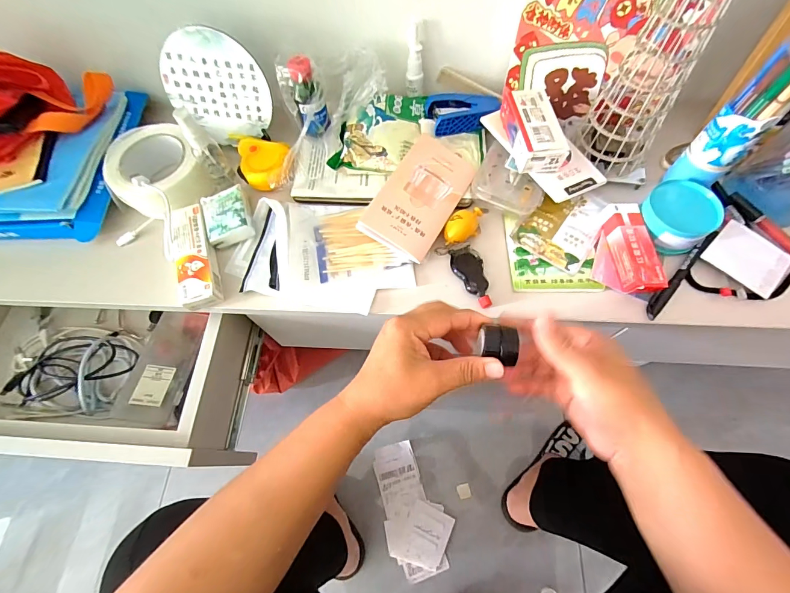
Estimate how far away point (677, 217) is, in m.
0.411
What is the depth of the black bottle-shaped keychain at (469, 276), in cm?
42.9
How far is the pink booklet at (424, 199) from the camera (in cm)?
44.9
